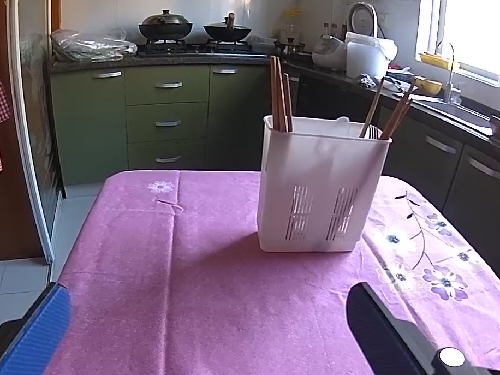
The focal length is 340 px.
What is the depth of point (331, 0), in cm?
188.1
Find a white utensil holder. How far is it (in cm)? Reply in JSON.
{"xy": [319, 182], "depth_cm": 36.0}
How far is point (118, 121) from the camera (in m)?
1.79
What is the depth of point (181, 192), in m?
0.54
